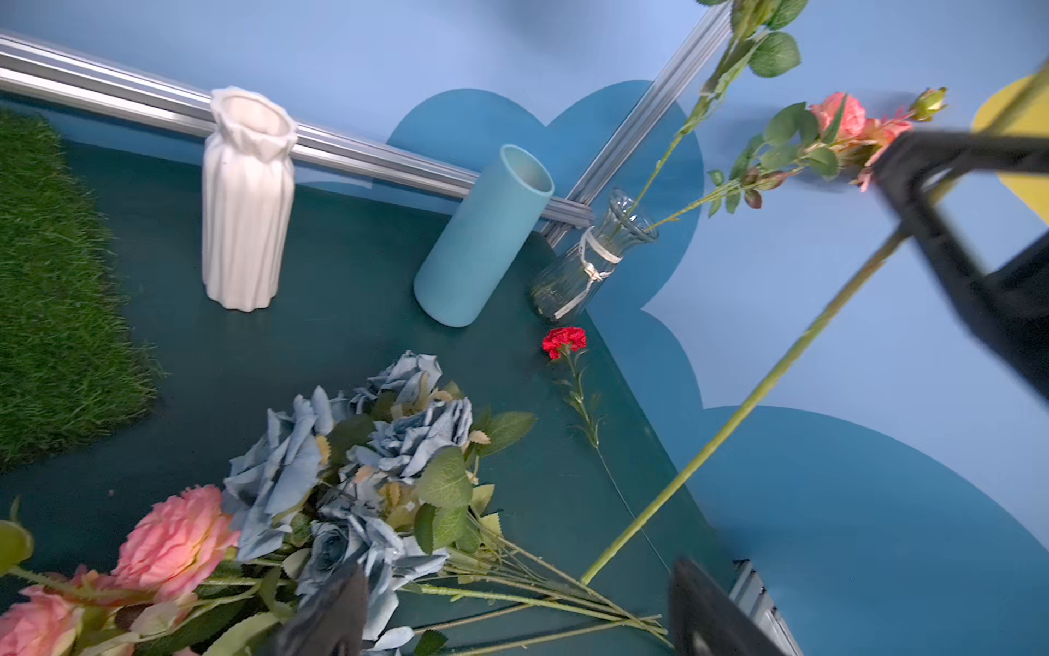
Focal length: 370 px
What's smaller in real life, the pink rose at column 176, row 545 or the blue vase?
pink rose
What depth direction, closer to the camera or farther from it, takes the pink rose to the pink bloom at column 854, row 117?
farther
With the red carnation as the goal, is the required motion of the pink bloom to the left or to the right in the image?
left
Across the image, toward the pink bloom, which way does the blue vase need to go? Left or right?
right
